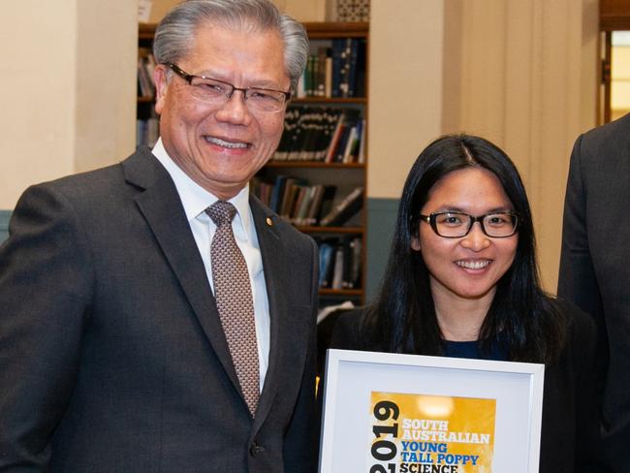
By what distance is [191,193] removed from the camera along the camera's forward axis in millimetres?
2027

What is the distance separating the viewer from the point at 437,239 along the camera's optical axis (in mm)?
2203

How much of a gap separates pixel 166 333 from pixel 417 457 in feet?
1.90

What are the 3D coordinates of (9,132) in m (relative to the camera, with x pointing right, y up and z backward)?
(-1.17, 0.40, -3.77)

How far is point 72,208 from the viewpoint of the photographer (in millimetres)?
1821

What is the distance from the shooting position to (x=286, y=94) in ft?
6.82

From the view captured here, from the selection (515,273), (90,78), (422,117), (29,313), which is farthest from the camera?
(422,117)

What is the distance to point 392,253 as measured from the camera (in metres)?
2.38

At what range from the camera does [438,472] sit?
2.00 m

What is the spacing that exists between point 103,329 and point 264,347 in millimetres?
359

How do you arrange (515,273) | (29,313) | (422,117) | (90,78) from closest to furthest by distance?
(29,313) → (515,273) → (90,78) → (422,117)

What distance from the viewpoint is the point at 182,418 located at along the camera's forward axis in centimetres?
186

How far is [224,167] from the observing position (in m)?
2.00

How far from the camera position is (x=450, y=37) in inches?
271

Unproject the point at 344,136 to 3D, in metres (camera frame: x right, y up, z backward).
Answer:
(0.24, 0.82, -8.02)

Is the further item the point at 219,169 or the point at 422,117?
the point at 422,117

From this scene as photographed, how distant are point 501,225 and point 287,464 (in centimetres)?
72

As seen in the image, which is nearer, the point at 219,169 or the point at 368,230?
the point at 219,169

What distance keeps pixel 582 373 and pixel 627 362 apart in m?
0.11

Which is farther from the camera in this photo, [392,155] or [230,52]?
[392,155]

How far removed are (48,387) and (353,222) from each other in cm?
640

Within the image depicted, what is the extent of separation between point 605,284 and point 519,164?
17.2 feet

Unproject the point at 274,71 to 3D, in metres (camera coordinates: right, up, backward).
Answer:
(-0.08, 0.34, -2.03)
